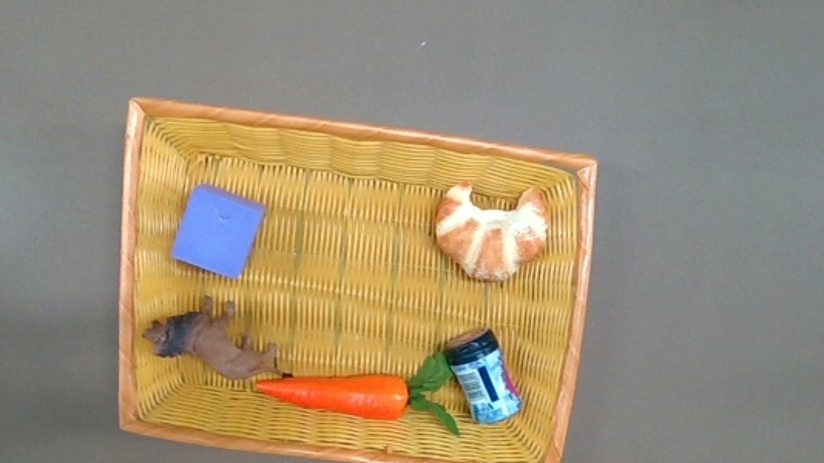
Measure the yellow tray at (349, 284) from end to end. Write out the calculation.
Real size ≈ 39.5 cm
Edge pixels: (121, 265), (582, 321)
Apparent size = √((582 - 121)² + (321 - 265)²) = 464 px
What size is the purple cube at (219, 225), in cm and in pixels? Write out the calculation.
Real size ≈ 6.6 cm
Edge pixels: (204, 267), (231, 193)
Apparent size = √((231 - 204)² + (267 - 193)²) = 79 px
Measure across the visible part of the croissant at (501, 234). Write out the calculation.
Real size ≈ 9.5 cm
Edge pixels: (435, 230), (545, 237)
Apparent size = √((545 - 435)² + (237 - 230)²) = 110 px
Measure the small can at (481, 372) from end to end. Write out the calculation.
Real size ≈ 8.5 cm
Edge pixels: (464, 333), (503, 419)
Apparent size = √((503 - 464)² + (419 - 333)²) = 94 px
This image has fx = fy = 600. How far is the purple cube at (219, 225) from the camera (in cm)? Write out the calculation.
Depth = focal length · real size / apparent size = 600 · 6.6 / 79 = 50.1 cm
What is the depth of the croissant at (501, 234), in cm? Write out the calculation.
Depth = focal length · real size / apparent size = 600 · 9.5 / 110 = 51.8 cm
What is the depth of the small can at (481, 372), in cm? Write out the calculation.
Depth = focal length · real size / apparent size = 600 · 8.5 / 94 = 54.3 cm
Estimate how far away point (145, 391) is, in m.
0.528
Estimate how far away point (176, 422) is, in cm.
52.7
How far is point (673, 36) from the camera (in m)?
0.550
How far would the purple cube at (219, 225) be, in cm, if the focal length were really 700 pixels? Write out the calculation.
Depth = focal length · real size / apparent size = 700 · 6.6 / 79 = 58.5 cm
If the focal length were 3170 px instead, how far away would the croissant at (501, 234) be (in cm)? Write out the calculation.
Depth = focal length · real size / apparent size = 3170 · 9.5 / 110 = 273.8 cm
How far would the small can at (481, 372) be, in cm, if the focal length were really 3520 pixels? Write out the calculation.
Depth = focal length · real size / apparent size = 3520 · 8.5 / 94 = 318.3 cm
